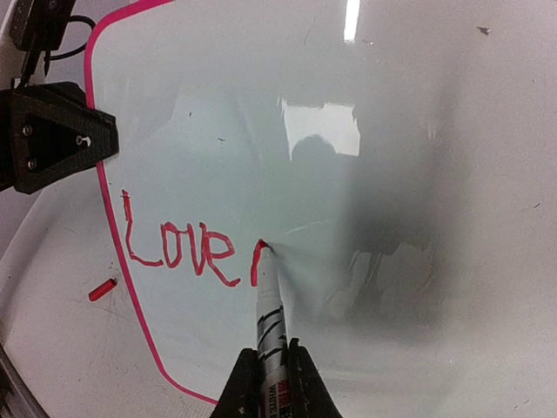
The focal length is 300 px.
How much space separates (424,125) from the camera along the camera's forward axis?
0.309 ft

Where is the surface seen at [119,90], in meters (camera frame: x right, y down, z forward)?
(-0.077, -0.061, 0.130)

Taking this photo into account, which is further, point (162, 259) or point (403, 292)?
point (162, 259)

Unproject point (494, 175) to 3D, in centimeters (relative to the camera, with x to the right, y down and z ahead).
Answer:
(8.3, -1.3, 9.0)

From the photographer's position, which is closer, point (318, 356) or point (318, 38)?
point (318, 38)

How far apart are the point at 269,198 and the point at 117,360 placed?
0.291 meters

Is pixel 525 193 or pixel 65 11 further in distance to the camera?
pixel 65 11

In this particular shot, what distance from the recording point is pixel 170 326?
0.615ft

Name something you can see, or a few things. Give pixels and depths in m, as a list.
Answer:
- marker (268, 318): 0.098 m

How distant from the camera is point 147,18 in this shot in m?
0.111

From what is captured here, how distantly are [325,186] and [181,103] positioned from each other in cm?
7.2

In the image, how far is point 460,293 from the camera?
0.111 m

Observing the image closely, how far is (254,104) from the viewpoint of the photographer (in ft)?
0.369

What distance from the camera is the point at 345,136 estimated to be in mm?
106

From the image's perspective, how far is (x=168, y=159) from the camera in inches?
5.36

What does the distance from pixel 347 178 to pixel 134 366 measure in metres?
0.303

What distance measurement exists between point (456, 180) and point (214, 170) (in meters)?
0.100

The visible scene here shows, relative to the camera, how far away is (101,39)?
12.2cm
